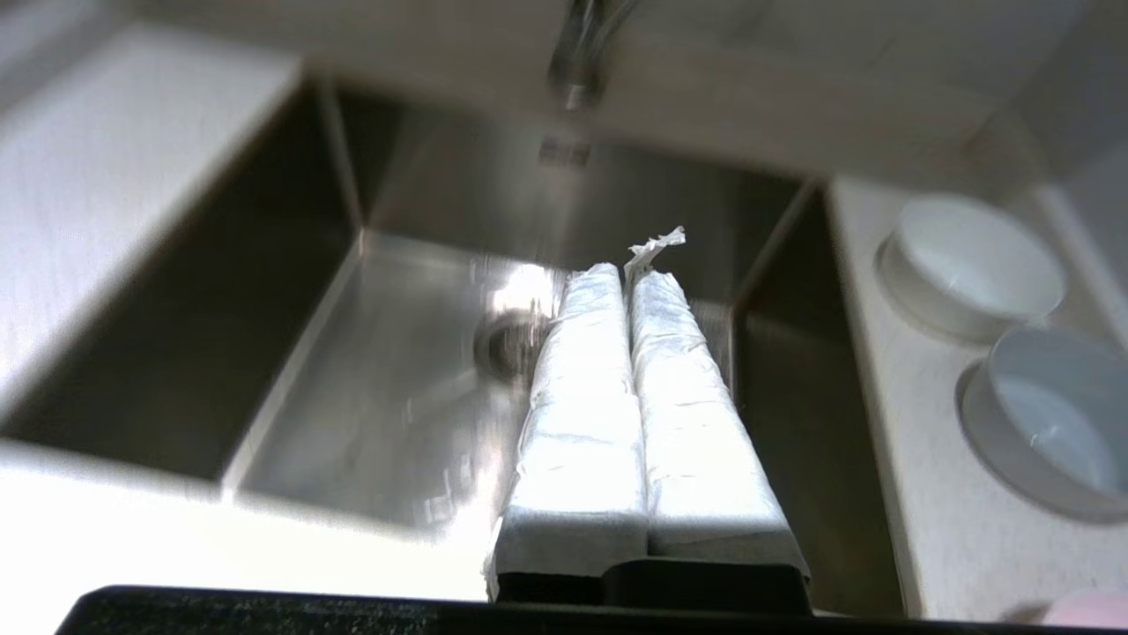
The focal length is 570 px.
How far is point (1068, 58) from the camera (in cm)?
49.3
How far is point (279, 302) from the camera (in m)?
0.558
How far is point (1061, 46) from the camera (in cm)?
50.2
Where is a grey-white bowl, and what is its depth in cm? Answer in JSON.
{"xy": [1043, 404], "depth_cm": 37.4}
